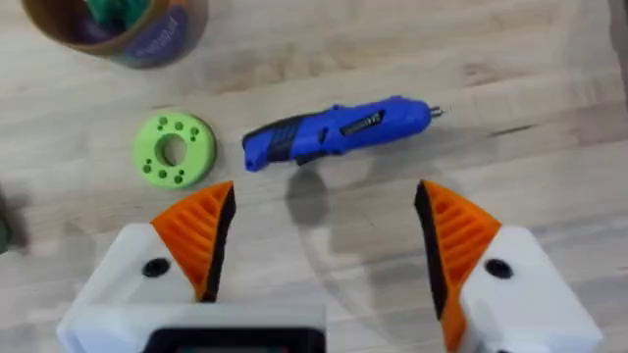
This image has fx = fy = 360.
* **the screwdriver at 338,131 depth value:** 35.0 centimeters
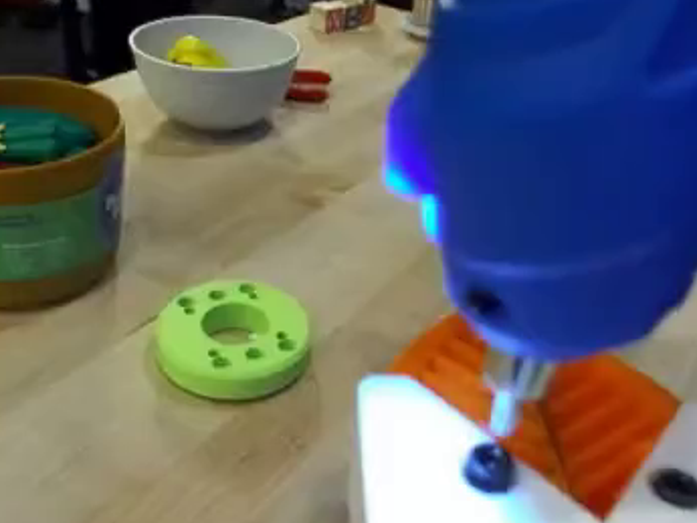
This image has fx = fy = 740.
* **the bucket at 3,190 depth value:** 38.2 centimeters
